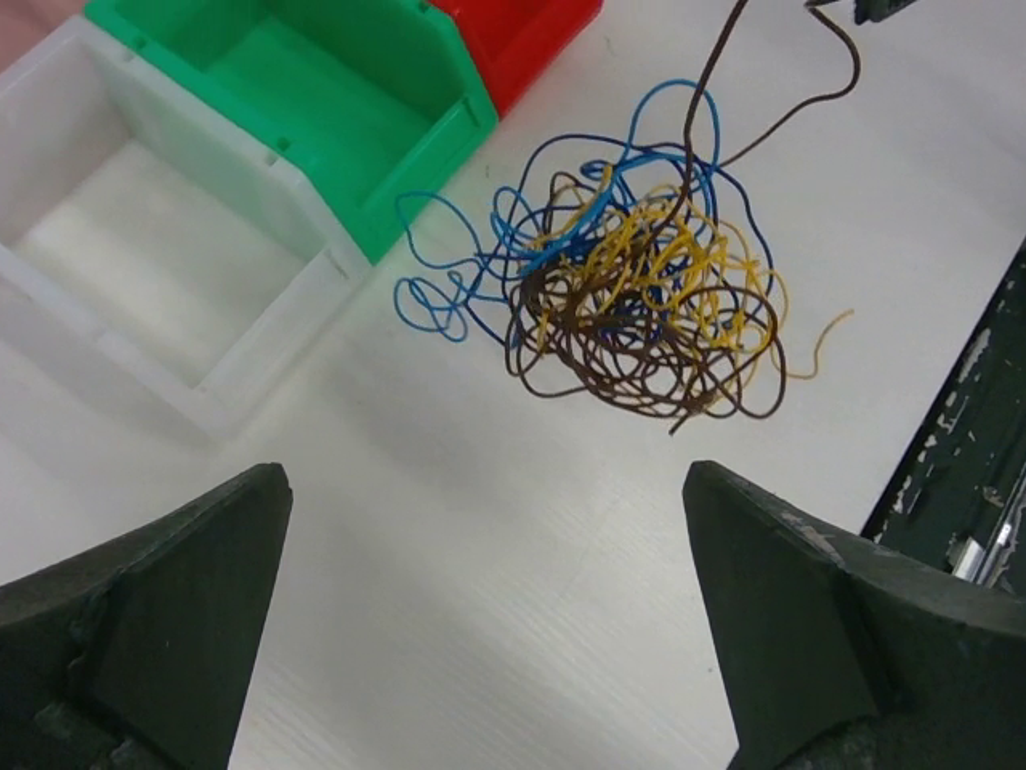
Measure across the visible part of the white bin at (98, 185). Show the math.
True size ≈ 12.0 cm
Edge pixels: (52, 313), (206, 108)
Size in the image = √((206 − 52)² + (313 − 108)²) = 256 px
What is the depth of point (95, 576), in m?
0.086
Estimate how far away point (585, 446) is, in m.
0.390
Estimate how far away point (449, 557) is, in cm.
36.3
